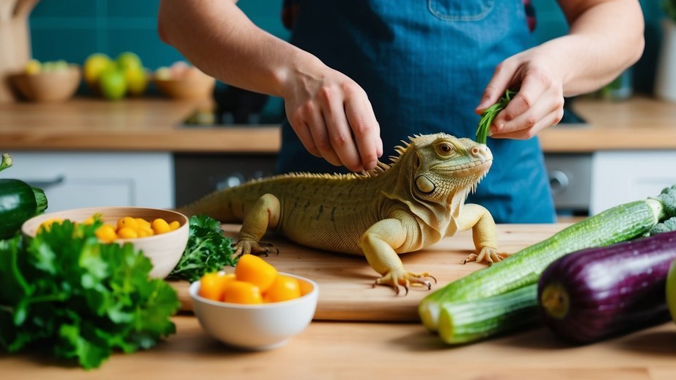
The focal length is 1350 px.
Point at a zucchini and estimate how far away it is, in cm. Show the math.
Position in the image: (544, 255)
Opposite edges: (418, 312), (660, 204)
Size in pixels = sqrt((660 - 418)^2 + (312 - 204)^2) = 265 px
Real size: about 22.5 cm
Distance from the camera = focal length * real size / size in pixels = 1350 * 22.5 / 265 = 114.6 cm
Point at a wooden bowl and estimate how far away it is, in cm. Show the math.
Position in the image: (147, 246)
Opposite edges: (26, 221), (186, 244)
Size in pixels = sqrt((186 - 26)^2 + (244 - 221)^2) = 162 px
Real size: about 13.3 cm
Distance from the camera = focal length * real size / size in pixels = 1350 * 13.3 / 162 = 110.8 cm
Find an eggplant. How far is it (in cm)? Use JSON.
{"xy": [613, 286], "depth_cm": 106.0}
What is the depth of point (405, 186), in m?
1.236
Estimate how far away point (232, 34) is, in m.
1.367
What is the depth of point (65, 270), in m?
1.027
